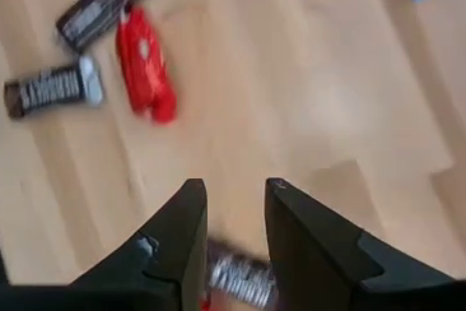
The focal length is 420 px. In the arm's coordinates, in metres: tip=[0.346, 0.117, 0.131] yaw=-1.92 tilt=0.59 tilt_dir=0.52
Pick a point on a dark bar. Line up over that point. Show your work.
Dark bar: at (240, 277)
Spot straight below the gripper: (336, 167)
Gap right in the picture ≈ -0.050 m
Gap up in the picture ≈ -0.063 m
Picture right, in the arm's axes = (cos(yaw), sin(yaw)) = (cos(-1.92), sin(-1.92)) = (-0.342, -0.940)
Picture up, in the arm's axes = (-sin(yaw), cos(yaw)) = (0.940, -0.342)
Move = gap right × picture right + gap up × picture up = -0.050 × (-0.342, -0.940) + (-0.063) × (0.940, -0.342) = (-0.042, 0.069) m
Goal = tip + move = (0.346, 0.117) + (-0.042, 0.069) = (0.304, 0.186) m
Distance to move = √((-0.042)² + 0.069²) = 0.081 m
Lined up before the move (within 0.02 m)? 0.081 ≥ 0.02, so no
